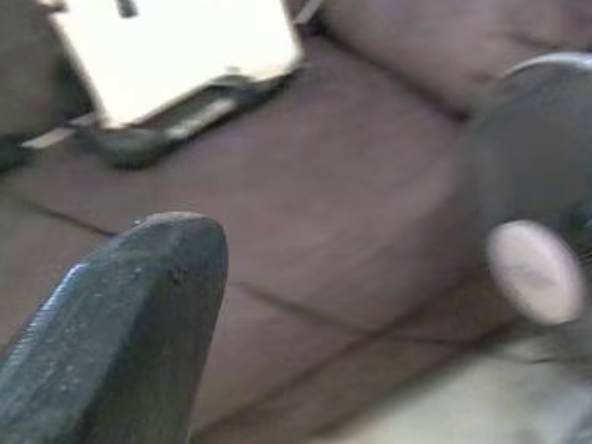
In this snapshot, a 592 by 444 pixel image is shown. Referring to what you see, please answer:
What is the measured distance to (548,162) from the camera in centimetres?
57.8

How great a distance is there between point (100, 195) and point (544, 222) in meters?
0.514

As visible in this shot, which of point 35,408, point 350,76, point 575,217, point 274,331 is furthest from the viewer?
point 350,76

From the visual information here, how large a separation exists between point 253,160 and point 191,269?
2.435 feet

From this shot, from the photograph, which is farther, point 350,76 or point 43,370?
point 350,76

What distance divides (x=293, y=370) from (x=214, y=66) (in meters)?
0.406

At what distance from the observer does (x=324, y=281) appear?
77.9cm

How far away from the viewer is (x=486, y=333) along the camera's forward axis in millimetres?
923

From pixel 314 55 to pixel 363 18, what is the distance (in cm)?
10.0

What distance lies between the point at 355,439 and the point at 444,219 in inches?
14.84

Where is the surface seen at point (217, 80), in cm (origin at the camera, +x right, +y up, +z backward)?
(-9.8, 18.0, -90.6)

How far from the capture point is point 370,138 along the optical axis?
0.812m

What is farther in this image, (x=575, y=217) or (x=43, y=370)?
(x=575, y=217)

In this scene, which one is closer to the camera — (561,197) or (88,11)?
(561,197)

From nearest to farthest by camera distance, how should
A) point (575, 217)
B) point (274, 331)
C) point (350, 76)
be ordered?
point (575, 217)
point (274, 331)
point (350, 76)

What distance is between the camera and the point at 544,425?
0.866 m

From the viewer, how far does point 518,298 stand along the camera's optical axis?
63.8cm

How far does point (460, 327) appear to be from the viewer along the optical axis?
0.898 m

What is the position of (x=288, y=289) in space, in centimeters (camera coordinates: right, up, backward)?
(-0.8, -7.3, -77.5)

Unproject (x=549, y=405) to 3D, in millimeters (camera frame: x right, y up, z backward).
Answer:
(328, -239, -885)

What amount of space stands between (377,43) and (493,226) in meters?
0.370

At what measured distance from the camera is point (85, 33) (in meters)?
0.928

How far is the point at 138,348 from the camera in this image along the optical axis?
0.072m
